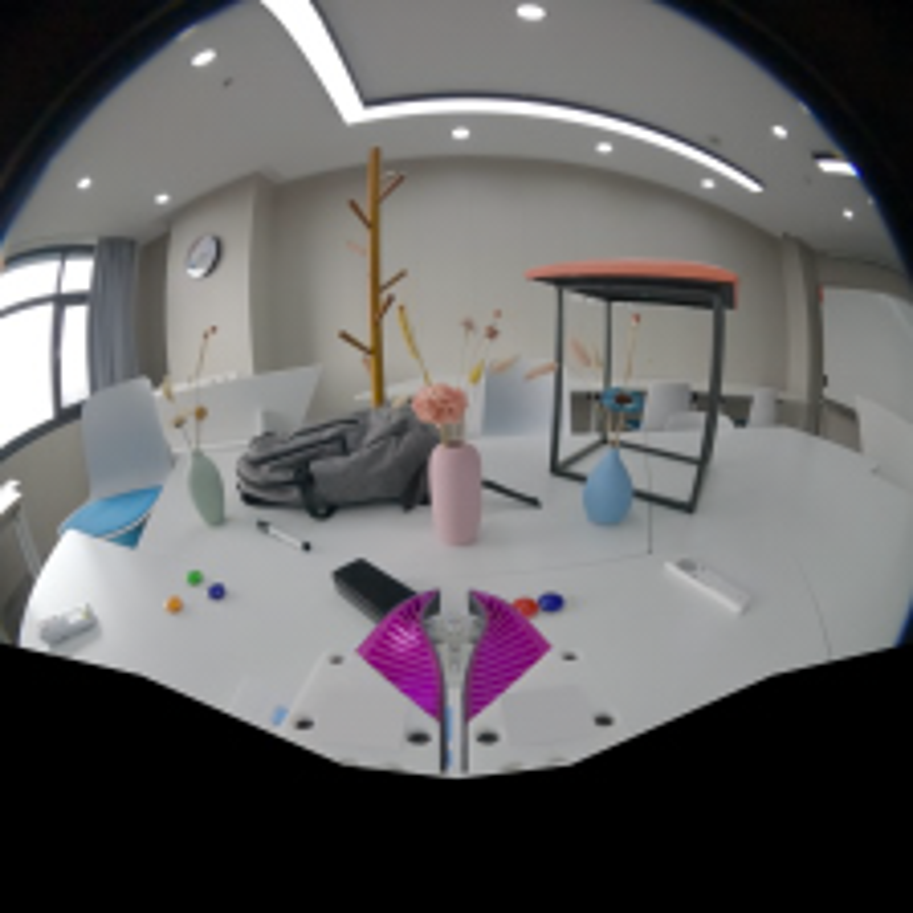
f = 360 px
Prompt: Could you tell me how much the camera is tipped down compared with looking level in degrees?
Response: 18

